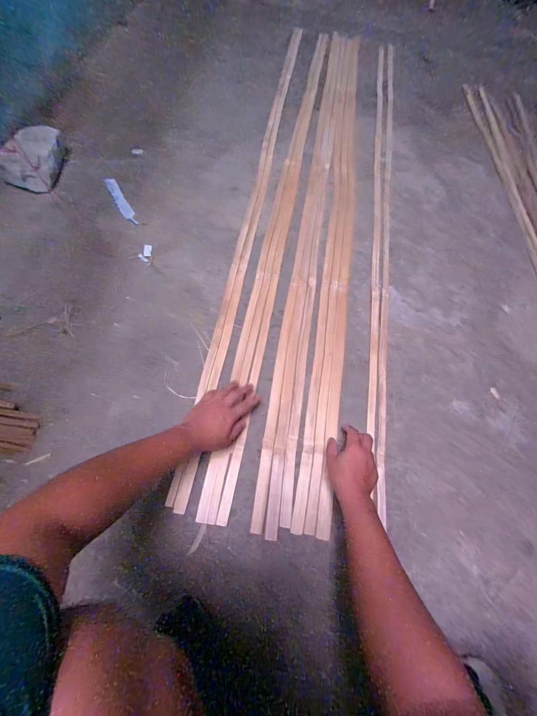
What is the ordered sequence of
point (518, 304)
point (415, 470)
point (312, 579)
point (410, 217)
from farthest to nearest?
point (410, 217)
point (518, 304)
point (415, 470)
point (312, 579)

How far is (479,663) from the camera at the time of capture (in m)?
0.497

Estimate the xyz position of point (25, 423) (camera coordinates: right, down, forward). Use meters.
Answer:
(-0.491, 0.132, 0.603)

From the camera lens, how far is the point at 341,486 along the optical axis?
0.501 metres

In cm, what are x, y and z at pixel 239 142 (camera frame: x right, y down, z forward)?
(-9.9, -73.1, 101.4)

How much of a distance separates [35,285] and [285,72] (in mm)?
1161

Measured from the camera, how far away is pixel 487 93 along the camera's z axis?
110.9 centimetres

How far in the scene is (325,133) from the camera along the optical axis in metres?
1.004

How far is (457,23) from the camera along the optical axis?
1253mm

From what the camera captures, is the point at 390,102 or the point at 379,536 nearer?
the point at 379,536

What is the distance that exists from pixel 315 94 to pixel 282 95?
0.123 m

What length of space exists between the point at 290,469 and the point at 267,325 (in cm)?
32.5

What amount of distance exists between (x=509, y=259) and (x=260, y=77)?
1.045 m

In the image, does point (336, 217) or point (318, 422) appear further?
point (336, 217)

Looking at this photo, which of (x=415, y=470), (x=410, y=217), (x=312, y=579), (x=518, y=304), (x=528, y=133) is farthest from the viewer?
(x=528, y=133)

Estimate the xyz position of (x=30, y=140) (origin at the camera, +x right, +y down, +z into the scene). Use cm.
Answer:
(-61.8, -56.4, 77.7)

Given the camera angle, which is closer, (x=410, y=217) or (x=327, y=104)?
(x=410, y=217)

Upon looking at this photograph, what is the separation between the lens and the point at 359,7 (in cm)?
130.3

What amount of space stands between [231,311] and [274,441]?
319 mm

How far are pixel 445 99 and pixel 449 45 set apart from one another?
34.2cm

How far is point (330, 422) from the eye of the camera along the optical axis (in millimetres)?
630

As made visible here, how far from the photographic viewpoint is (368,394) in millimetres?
661

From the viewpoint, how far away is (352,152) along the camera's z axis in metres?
0.967
